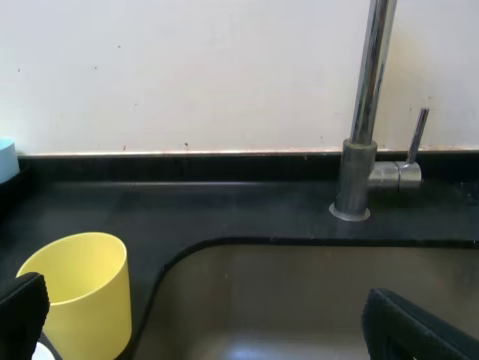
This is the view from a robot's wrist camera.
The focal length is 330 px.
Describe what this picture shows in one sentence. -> A yellow cup stands beside a sink with a metal faucet on a black countertop, in front of a plain white wall, with dark gripper fingers at the lower edges.
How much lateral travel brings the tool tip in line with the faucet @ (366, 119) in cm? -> right: 17.2
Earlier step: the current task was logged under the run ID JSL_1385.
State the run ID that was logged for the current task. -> The run ID is JSL_1385.
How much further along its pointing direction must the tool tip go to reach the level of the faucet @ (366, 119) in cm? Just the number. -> 28.2
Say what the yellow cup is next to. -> The sink basin
